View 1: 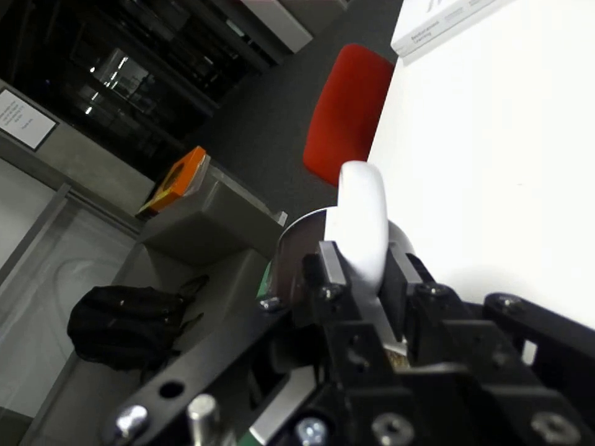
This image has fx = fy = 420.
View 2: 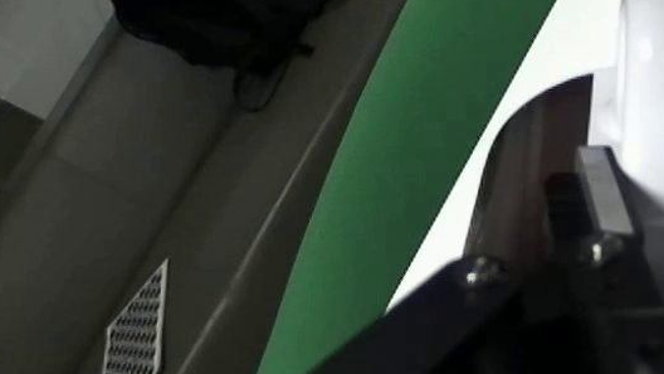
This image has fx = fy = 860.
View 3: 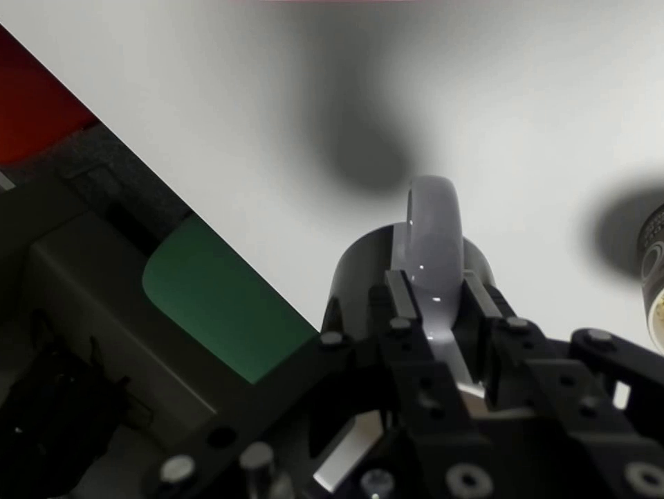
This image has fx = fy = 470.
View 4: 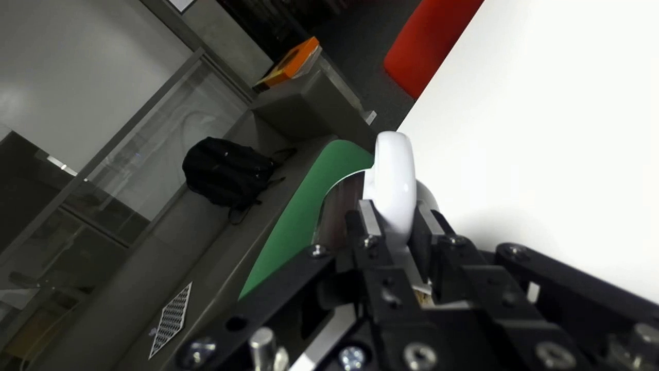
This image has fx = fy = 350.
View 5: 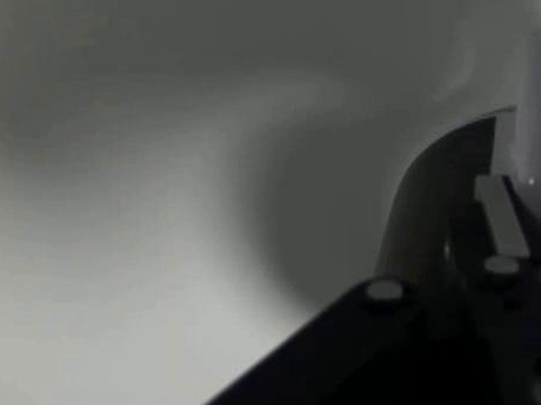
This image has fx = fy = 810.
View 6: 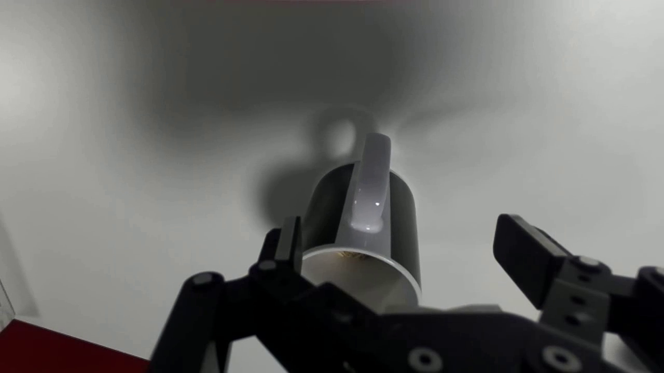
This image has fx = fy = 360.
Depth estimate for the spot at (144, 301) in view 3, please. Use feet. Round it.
5 ft
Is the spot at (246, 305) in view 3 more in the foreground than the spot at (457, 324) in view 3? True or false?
false
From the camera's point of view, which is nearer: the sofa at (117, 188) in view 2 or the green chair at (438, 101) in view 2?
the green chair
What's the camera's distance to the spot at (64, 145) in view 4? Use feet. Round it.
7 ft
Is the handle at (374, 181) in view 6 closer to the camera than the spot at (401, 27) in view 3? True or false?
true
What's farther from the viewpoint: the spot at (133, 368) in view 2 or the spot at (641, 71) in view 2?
the spot at (133, 368) in view 2
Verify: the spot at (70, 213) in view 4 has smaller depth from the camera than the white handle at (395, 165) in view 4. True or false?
false
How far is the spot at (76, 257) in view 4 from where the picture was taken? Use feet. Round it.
7 ft
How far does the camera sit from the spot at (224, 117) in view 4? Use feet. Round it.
9 ft
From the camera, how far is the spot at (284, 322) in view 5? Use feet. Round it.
1 ft
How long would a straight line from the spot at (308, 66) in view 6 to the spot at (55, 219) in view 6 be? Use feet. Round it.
1 ft
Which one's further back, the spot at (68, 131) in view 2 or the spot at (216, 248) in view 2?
the spot at (68, 131) in view 2
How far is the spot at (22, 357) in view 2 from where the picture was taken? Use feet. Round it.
6 ft
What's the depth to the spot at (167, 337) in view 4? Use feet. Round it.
5 ft
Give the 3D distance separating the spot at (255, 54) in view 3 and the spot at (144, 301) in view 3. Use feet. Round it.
4 ft
